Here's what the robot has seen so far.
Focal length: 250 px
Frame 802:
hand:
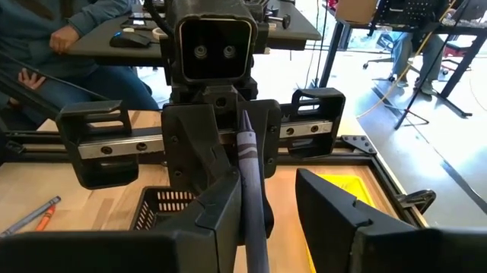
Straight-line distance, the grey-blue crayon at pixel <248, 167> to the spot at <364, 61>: 3764 millimetres.
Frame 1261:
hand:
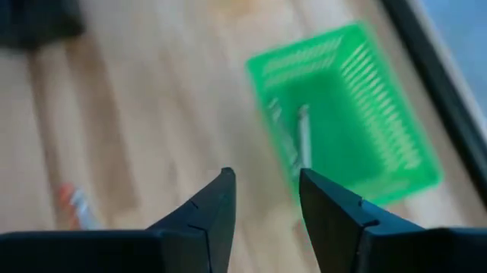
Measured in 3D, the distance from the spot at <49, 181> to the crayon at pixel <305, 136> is 268 millimetres.
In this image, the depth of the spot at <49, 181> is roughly 254 millimetres.
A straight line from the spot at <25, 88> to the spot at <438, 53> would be 450 millimetres long.
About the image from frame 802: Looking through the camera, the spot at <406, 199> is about 425 millimetres away.
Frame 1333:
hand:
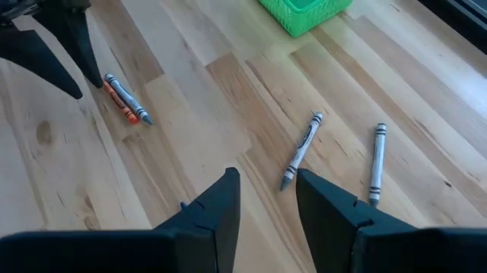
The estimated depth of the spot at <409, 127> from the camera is 257 millimetres.
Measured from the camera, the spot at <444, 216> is 226 millimetres away.
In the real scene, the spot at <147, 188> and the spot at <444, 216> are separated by 287 millimetres, point to point.
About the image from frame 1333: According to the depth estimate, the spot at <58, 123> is 284 millimetres from the camera.
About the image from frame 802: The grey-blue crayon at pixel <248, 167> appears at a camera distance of 114 millimetres.
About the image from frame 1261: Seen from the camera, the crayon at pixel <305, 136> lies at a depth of 250 millimetres.
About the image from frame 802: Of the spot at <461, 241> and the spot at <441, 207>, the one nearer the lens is the spot at <461, 241>.
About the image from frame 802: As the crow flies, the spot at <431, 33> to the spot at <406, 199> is 1978 millimetres.
